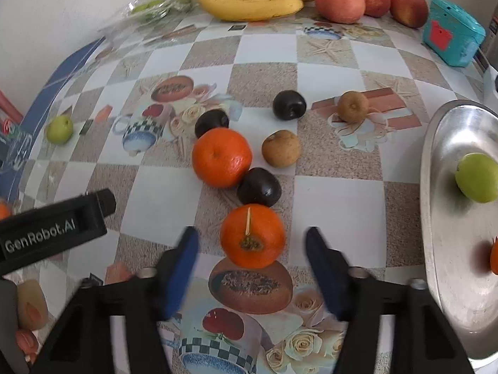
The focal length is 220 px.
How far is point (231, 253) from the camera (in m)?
0.11
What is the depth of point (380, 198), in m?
0.13
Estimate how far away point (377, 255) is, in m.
0.12
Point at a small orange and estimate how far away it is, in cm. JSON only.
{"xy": [222, 156], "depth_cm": 12.8}
